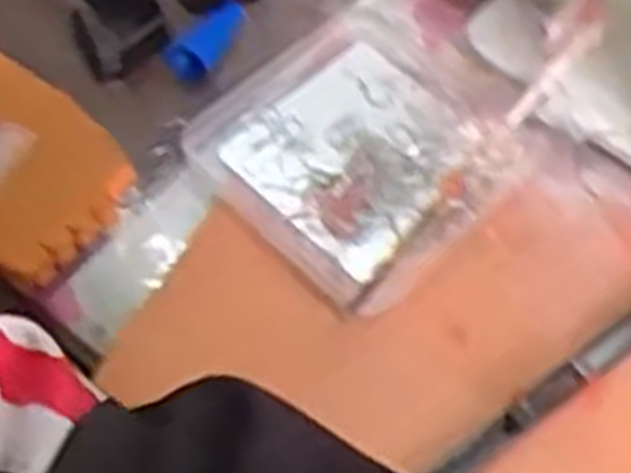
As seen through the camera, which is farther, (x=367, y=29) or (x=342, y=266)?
(x=367, y=29)

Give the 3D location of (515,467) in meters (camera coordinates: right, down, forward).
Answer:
(0.068, 0.079, 0.469)

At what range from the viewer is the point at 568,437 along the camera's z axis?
476 millimetres

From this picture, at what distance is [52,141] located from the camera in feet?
1.687

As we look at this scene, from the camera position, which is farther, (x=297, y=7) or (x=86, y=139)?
(x=297, y=7)

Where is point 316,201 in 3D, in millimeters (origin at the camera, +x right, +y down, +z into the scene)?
(0, -14, 523)

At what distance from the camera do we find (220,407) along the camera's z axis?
1.043ft

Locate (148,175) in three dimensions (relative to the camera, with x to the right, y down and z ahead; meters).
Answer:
(-0.067, -0.024, 0.537)

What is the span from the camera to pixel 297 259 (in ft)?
1.663

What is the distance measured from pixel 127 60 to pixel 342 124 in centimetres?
9.4

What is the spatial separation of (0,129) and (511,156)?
20.2cm

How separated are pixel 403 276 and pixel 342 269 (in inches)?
0.93

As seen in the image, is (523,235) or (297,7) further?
(297,7)

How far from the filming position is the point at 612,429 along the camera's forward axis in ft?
1.567

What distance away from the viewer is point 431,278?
50.7cm

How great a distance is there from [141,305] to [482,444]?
5.31 inches

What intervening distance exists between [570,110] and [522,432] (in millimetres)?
137

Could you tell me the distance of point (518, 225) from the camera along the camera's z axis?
1.718ft

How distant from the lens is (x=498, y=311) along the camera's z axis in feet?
1.647

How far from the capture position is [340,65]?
0.556 m

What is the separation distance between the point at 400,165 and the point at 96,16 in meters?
0.145
